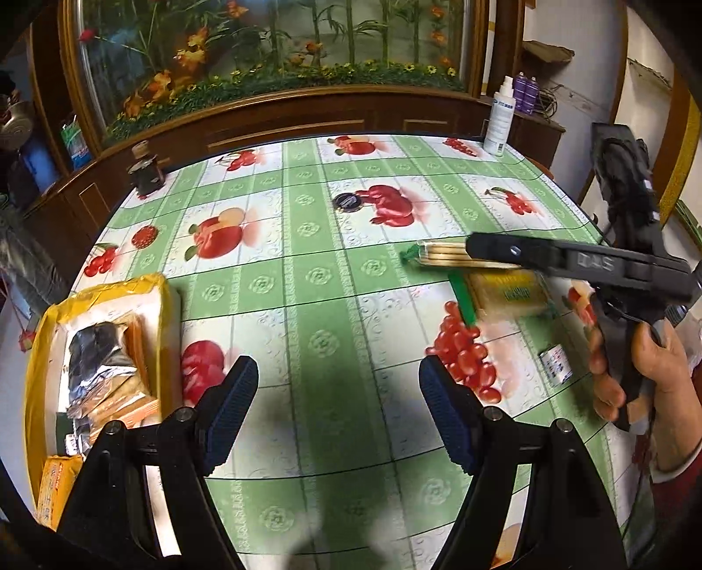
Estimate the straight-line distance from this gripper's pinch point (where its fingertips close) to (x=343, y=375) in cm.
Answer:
6.4

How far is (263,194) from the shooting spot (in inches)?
13.29

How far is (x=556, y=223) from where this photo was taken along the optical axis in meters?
0.304

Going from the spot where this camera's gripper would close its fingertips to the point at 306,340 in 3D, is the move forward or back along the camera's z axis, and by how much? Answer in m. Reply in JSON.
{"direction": "forward", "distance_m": 0.075}

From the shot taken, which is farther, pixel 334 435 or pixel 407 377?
pixel 407 377

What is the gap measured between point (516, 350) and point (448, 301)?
0.077m

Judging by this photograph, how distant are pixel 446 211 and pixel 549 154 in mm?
1542

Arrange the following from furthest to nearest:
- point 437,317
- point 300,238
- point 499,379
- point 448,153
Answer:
point 448,153, point 300,238, point 437,317, point 499,379

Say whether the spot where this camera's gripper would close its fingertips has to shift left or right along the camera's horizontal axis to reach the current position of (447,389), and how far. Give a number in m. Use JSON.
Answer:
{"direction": "right", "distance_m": 0.040}

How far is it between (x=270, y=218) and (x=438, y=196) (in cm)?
21.7

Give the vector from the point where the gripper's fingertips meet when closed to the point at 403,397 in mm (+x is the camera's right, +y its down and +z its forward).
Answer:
(46, 42, 44)

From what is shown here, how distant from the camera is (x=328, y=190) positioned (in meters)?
0.337

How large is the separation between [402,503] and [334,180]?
1.196ft

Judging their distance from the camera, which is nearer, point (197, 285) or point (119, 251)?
point (197, 285)

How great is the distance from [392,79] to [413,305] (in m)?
1.208

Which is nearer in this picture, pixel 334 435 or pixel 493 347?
pixel 334 435

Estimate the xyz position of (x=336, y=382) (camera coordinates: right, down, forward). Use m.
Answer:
(-0.001, 0.068, 0.184)

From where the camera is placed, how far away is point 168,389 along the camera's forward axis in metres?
0.151

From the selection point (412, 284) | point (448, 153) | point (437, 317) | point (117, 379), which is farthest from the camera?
point (448, 153)

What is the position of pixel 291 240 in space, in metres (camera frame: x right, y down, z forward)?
(-0.049, -0.048, 0.276)

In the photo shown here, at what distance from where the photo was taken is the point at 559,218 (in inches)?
12.29

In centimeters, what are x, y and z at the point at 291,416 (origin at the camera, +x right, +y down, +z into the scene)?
(-3.2, 8.9, 16.9)

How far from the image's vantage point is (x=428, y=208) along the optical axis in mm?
310

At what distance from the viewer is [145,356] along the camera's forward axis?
18.1 centimetres

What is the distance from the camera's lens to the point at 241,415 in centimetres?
9.0

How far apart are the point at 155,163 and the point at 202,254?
0.883 ft

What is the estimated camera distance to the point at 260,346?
203 mm
